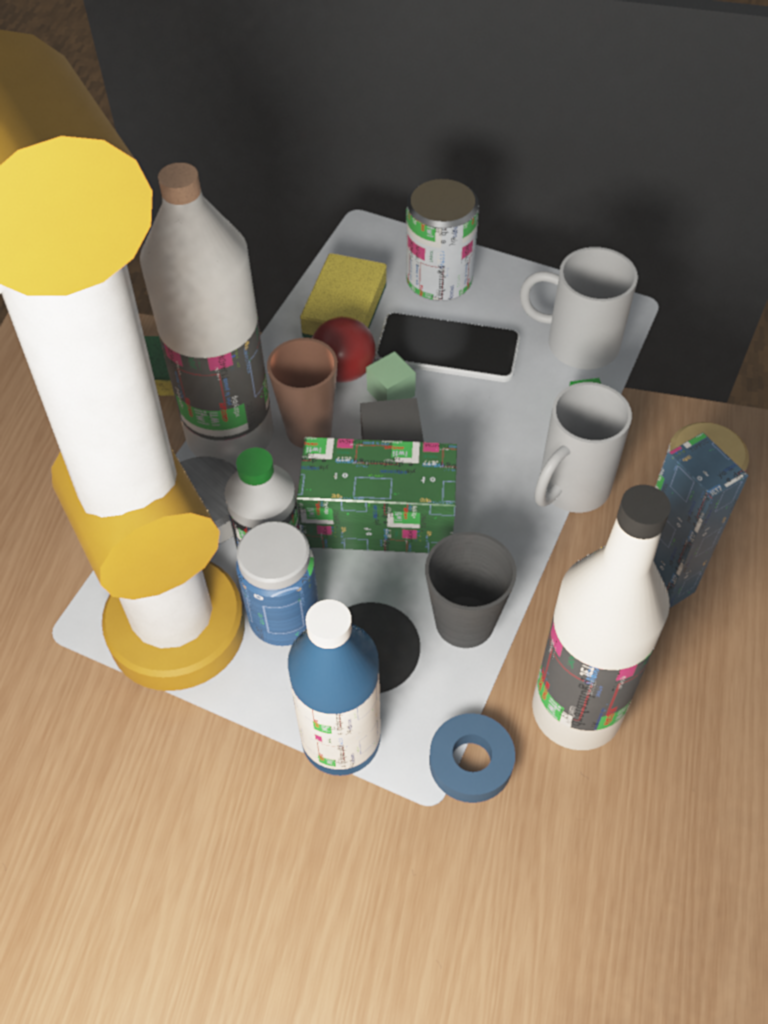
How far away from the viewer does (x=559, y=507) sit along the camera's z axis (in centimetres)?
102.3

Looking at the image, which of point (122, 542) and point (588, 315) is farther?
point (588, 315)

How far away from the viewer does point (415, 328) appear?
45.10 inches

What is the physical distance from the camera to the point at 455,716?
88.5cm

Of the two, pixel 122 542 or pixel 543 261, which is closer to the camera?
pixel 122 542

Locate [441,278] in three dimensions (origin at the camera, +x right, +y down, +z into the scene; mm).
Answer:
(61, -248, 1147)

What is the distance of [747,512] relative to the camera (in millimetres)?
1022

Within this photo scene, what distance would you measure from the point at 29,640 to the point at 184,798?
20.9 cm

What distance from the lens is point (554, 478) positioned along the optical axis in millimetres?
997

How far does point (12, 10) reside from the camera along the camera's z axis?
2.646m

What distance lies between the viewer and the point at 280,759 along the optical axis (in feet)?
2.912

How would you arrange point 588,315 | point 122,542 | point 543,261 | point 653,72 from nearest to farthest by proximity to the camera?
point 122,542 < point 588,315 < point 653,72 < point 543,261

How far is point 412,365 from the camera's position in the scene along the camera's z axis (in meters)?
1.120

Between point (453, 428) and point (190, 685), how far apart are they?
14.45 inches

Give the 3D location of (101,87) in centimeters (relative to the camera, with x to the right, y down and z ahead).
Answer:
(-64.5, -96.9, 246.6)

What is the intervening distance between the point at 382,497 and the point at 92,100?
461mm

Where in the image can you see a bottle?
[206,320]

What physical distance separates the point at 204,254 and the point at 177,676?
0.344 m
